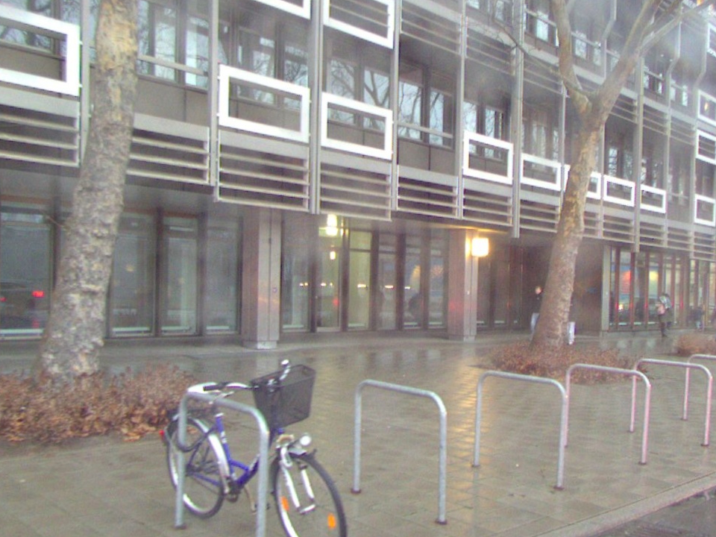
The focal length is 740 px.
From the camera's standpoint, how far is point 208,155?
545 inches

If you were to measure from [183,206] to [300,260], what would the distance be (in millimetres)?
4358

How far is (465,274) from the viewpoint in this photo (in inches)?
854

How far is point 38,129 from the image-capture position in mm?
12690

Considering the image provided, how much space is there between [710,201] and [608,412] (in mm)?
30474

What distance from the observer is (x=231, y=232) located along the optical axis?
903 inches

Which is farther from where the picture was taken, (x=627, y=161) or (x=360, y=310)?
(x=627, y=161)

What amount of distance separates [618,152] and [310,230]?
1574 cm

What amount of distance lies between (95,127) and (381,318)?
17.6 metres

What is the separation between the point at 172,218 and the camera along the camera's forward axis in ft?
60.3

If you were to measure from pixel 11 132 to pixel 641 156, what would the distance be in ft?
69.5

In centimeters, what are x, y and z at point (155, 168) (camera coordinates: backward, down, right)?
(-1391, -179, -380)

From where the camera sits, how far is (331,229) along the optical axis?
2210 centimetres

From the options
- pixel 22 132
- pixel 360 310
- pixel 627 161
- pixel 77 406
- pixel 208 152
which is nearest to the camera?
pixel 77 406

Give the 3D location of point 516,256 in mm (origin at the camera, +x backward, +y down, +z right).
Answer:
(-28156, -443, 5976)

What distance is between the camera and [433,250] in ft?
91.2

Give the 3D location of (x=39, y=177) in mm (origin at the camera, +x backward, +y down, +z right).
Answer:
(-13551, -1592, -5845)

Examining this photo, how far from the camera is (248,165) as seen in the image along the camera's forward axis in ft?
51.7

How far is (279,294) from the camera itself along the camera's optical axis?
20.3 m

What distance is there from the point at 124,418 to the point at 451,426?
11.5 feet

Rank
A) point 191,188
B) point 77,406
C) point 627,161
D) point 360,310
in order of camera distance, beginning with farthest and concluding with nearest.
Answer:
point 627,161
point 360,310
point 191,188
point 77,406

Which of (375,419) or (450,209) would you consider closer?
(375,419)

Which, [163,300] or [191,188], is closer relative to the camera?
[191,188]
